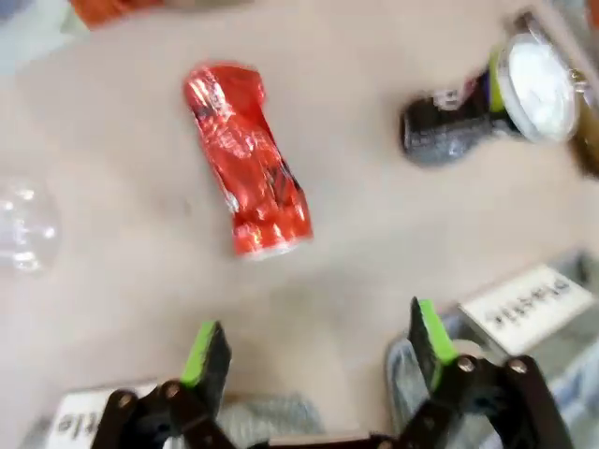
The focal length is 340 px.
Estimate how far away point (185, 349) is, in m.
0.228
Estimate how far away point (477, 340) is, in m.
0.231
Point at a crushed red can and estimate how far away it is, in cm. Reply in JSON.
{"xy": [226, 97], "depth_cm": 19.1}
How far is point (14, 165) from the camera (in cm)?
20.4
